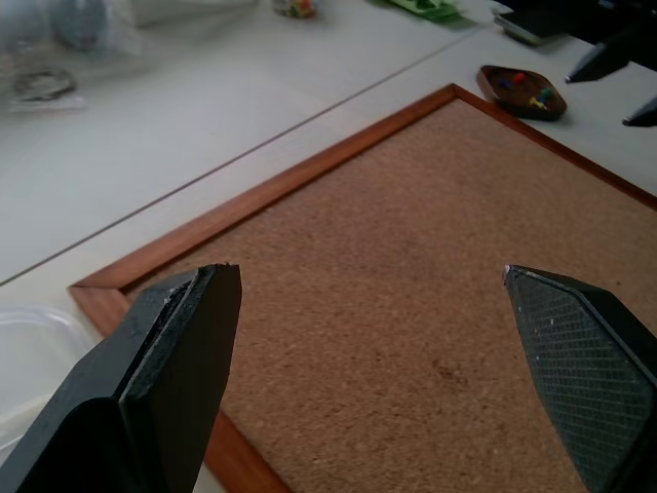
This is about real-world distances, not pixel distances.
Q1. Determine the distance from pixel (105, 218) to pixel (347, 328).
A1. 16.7 centimetres

Q2. What's the camera's distance to pixel (347, 328)?
A2. 22.8 centimetres

Q3. What's the distance to pixel (487, 386) from the camera position?
A3. 21.8 centimetres

